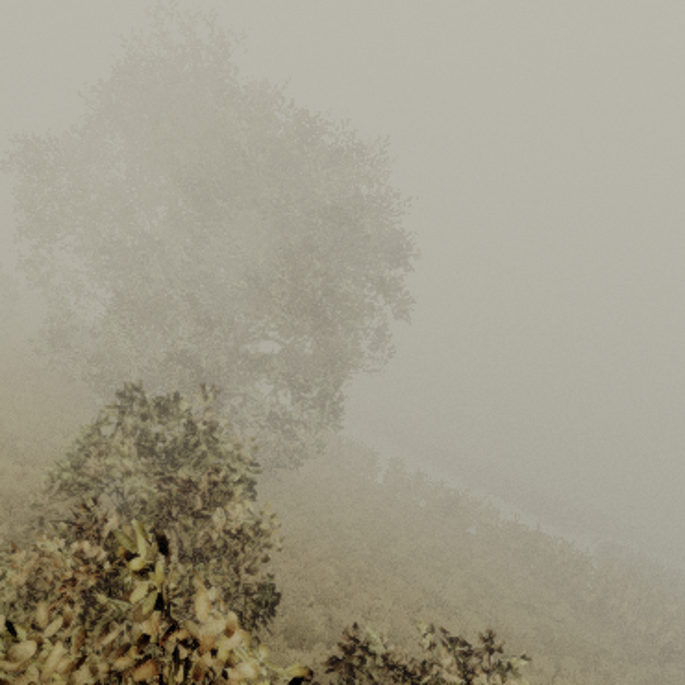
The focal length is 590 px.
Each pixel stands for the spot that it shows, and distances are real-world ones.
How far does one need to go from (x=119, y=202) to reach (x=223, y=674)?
25609mm

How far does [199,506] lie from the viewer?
7.72 metres

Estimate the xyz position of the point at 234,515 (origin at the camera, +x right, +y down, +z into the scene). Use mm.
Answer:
(-1379, 2201, 7255)

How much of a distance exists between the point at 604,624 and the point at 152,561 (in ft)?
73.7

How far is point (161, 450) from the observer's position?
8813 mm

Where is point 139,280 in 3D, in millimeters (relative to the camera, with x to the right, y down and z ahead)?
(-6894, -2027, 19987)

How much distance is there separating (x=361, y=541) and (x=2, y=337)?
18332 millimetres

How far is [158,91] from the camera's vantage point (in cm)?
2177

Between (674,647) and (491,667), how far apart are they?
1628 cm

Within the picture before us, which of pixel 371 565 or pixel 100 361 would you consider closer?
pixel 371 565

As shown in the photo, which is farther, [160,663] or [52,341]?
[52,341]

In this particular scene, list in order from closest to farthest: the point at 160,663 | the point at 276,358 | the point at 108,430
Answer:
the point at 160,663, the point at 108,430, the point at 276,358

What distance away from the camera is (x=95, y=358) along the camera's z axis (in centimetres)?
2066

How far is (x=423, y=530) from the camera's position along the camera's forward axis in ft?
74.3

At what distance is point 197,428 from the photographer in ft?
27.4

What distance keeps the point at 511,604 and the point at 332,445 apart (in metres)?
16.2

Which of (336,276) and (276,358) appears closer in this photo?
(336,276)

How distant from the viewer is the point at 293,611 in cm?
1103

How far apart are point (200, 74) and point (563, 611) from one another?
75.5 feet

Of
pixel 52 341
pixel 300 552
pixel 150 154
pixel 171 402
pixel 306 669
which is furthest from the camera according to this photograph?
pixel 150 154

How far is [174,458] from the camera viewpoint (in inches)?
352

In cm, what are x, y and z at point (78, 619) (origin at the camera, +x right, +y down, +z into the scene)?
(-260, 273, 549)

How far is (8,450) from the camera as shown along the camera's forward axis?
13299 mm
